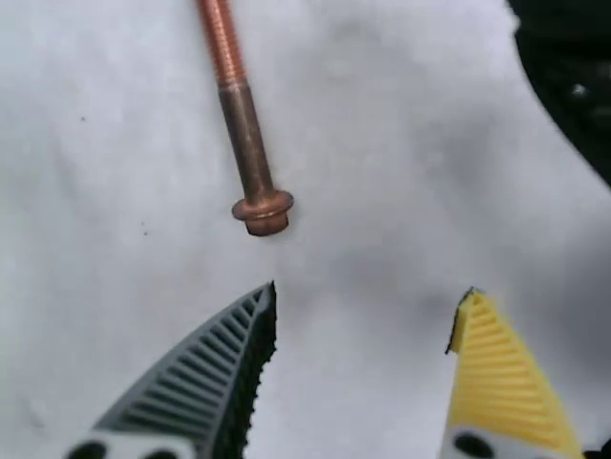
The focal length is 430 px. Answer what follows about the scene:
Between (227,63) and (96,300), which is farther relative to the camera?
(96,300)

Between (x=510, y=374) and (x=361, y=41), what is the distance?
0.10 m

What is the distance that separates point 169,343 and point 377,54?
14.0cm

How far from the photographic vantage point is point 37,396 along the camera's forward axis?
19.9 cm

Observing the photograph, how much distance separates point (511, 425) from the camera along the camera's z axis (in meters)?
0.08

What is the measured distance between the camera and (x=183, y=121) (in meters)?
0.14

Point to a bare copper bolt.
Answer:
[243, 124]

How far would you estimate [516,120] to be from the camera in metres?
0.14

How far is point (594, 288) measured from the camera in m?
0.18

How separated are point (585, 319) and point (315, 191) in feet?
0.43

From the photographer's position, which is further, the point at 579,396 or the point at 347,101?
the point at 579,396

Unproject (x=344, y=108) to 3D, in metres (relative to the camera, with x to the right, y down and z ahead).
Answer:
(0.012, -0.039, 0.138)

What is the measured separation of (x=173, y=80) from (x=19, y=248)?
0.288ft

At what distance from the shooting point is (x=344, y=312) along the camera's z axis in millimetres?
179

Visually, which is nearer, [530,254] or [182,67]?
[182,67]

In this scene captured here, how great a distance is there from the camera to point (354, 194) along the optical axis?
0.15m

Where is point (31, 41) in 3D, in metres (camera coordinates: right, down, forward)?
(-0.080, -0.055, 0.125)

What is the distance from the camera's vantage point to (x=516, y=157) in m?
0.15
